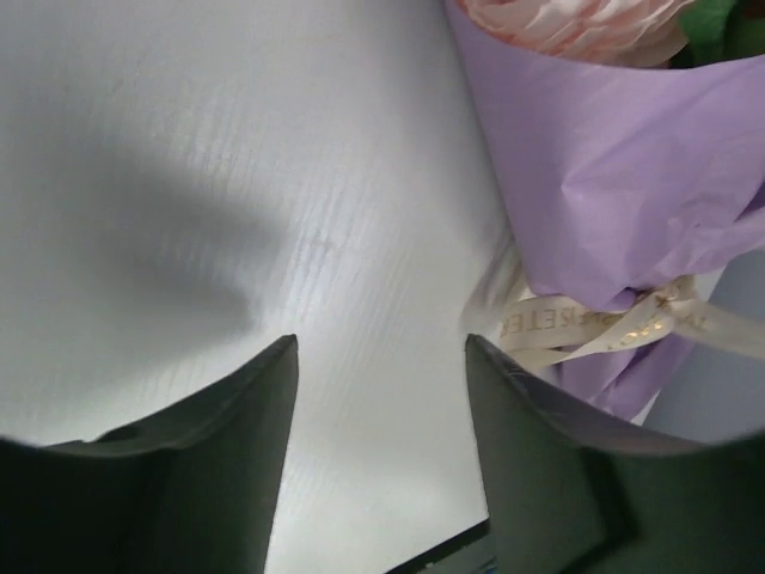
(1) What is the remaining forward travel for the fingers to reach the cream ribbon at pixel [527, 340] (inches)? Return JSON.
Solution: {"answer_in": 2.1}
(2) What distance along the pointing axis separates the jaws from the bouquet at pixel [619, 107] (inches)? Return JSON.
Solution: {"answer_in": 1.4}
(3) Tell me whether the bouquet at pixel [619, 107] is left or right of the end effector. Return JSON.
Solution: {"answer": "right"}
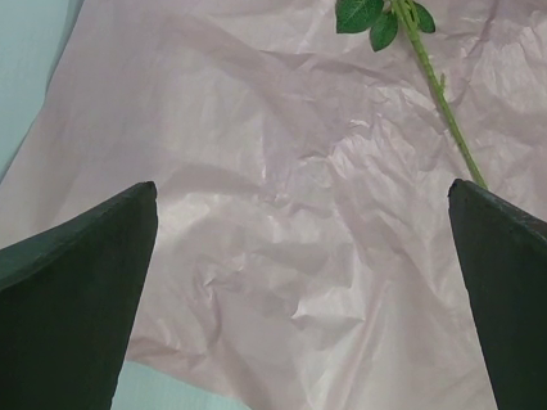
(4) What is the remaining forward travel for the fingers to reach the paper at pixel [306, 297] (inches)? Return JSON.
Solution: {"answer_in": 2.0}
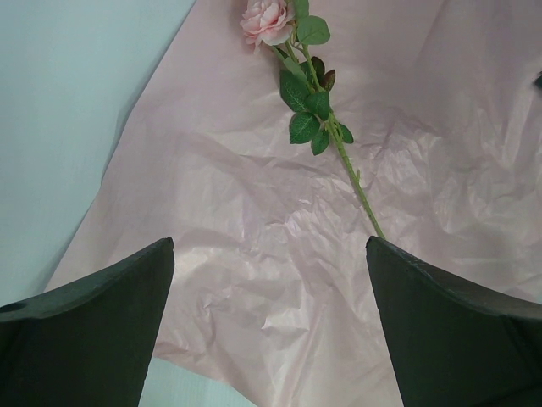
(5) What is the remaining forward travel for the fingers to reach the paper at pixel [272, 314] (inches)? Return JSON.
Solution: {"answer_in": 2.0}
